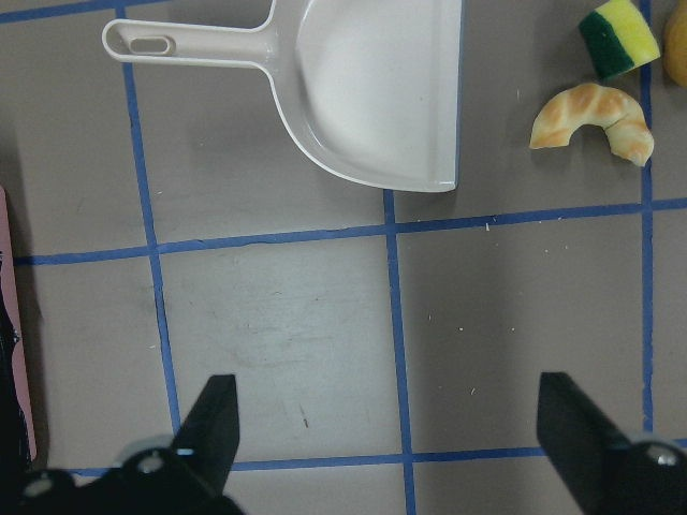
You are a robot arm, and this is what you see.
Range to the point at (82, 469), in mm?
Its depth is about 542 millimeters.
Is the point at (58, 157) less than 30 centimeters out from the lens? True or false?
false
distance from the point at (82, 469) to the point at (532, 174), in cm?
Roughly 56.0 centimeters.
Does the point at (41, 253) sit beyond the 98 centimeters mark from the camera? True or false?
false
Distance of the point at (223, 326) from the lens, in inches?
Its depth is about 20.0 inches.
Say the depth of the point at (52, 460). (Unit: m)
Maybe 0.543 meters.
